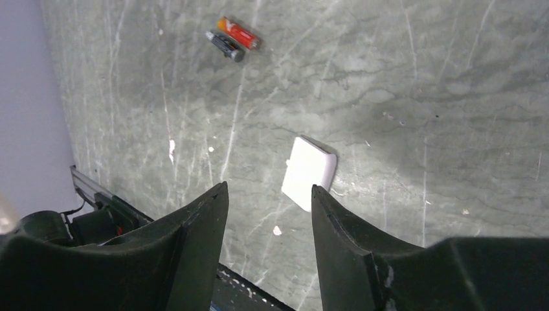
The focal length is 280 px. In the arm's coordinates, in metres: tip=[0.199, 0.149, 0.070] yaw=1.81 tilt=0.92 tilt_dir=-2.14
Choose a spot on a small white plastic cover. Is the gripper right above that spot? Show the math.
Small white plastic cover: pixel (311, 163)
Going straight down, the gripper lands at: (327, 166)
Error right in the image ~ -0.013 m
Error up in the image ~ -0.001 m
Image right, in the arm's axes = (cos(yaw), sin(yaw)) = (cos(1.81), sin(1.81)) = (-0.237, 0.972)
Image up, in the arm's axes = (-sin(yaw), cos(yaw)) = (-0.972, -0.237)
Move = error right * image right + error up * image up = -0.013 * (-0.237, 0.972) + (-0.001) * (-0.972, -0.237) = (0.004, -0.012) m
Target = tip + move = (0.199, 0.149) + (0.004, -0.012) = (0.203, 0.137) m
Length of the move = sqrt(0.004**2 + (-0.012)**2) = 0.013 m
Lined up (within 0.02 m)? 0.013 < 0.02, so yes
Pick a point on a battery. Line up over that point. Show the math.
Battery: pixel (227, 26)
Going straight down, the gripper lands at: (327, 166)
Error right in the image ~ -0.092 m
Error up in the image ~ 0.097 m
Image right, in the arm's axes = (cos(yaw), sin(yaw)) = (cos(1.81), sin(1.81)) = (-0.237, 0.972)
Image up, in the arm's axes = (-sin(yaw), cos(yaw)) = (-0.972, -0.237)
Move = error right * image right + error up * image up = -0.092 * (-0.237, 0.972) + 0.097 * (-0.972, -0.237) = (-0.072, -0.112) m
Target = tip + move = (0.199, 0.149) + (-0.072, -0.112) = (0.127, 0.037) m
Length of the move = sqrt((-0.072)**2 + (-0.112)**2) = 0.133 m
Lined up to begin with (within 0.02 m)? 0.133 >= 0.02, so no
